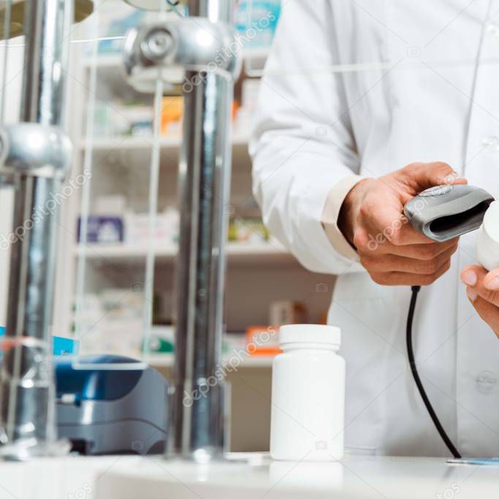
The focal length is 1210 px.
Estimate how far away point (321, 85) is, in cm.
137.4
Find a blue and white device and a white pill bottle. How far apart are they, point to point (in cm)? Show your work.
Blue and white device: pixel (110, 405), depth ~ 103.7 cm
White pill bottle: pixel (307, 394), depth ~ 96.3 cm
Offset in the image plane ~ 17.4 cm
Depth offset = 103.7 - 96.3 = 7.4 cm
Straight-line distance = sqrt(offset in the image plane**2 + depth offset**2) = sqrt(17.4**2 + 7.4**2) = 18.9 cm
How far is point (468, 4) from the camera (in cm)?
127.5
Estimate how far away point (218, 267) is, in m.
0.708
